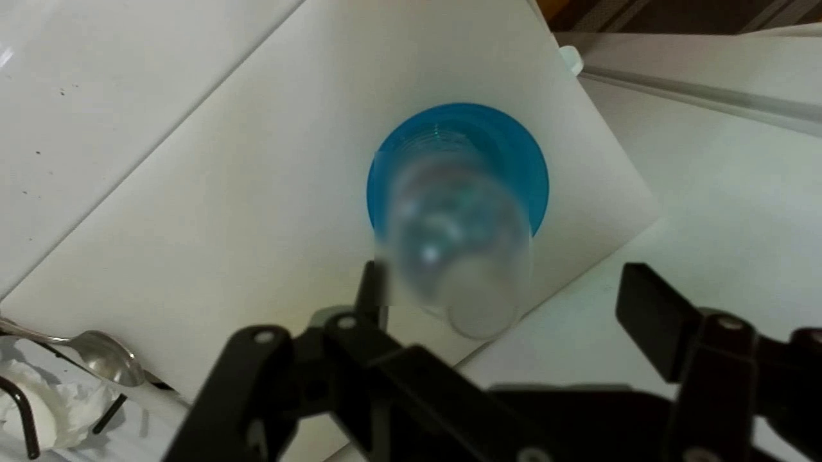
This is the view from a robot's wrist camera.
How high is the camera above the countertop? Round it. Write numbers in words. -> thirty-four centimetres
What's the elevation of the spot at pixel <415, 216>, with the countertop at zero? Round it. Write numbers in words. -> fifteen centimetres
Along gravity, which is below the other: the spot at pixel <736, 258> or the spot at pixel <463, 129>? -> the spot at pixel <463, 129>
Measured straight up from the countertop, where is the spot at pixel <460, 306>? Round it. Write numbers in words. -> nineteen centimetres
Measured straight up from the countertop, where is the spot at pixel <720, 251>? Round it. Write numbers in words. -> five centimetres
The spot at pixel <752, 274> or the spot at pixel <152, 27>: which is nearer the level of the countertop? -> the spot at pixel <152, 27>
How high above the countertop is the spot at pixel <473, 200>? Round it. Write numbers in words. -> sixteen centimetres
